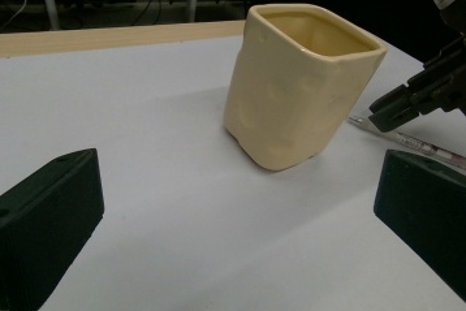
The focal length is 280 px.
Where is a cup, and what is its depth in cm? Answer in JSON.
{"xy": [310, 56], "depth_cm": 16.8}
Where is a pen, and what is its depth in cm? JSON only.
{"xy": [430, 150], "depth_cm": 30.2}
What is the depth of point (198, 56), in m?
0.362
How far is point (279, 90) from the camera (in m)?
0.195
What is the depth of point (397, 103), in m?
0.279
